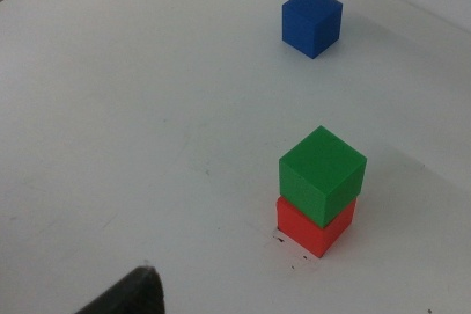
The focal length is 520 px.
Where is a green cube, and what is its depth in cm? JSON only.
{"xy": [322, 167], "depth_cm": 39.7}
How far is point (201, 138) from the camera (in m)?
0.547
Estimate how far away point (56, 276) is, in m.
0.451
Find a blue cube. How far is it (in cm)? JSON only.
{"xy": [311, 11], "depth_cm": 60.6}
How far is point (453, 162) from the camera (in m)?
0.547
